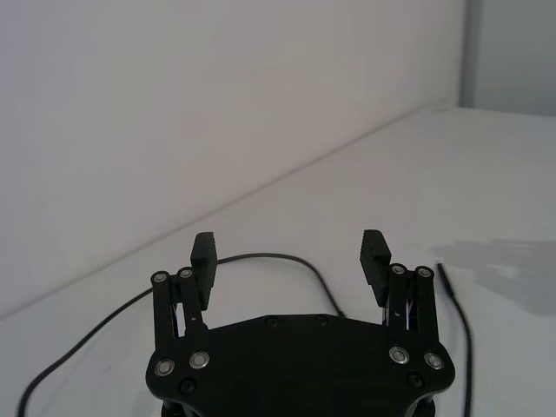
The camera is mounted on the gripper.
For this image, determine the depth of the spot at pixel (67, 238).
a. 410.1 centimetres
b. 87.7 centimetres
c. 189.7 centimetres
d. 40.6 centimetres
d.

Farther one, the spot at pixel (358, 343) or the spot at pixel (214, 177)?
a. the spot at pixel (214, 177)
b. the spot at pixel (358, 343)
a.

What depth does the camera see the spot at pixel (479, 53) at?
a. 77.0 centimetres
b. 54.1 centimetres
a.

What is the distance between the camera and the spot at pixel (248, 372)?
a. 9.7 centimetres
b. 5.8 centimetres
a.

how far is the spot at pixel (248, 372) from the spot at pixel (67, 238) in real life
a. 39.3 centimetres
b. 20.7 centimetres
a.

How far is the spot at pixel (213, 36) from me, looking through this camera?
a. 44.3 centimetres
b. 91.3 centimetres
a.

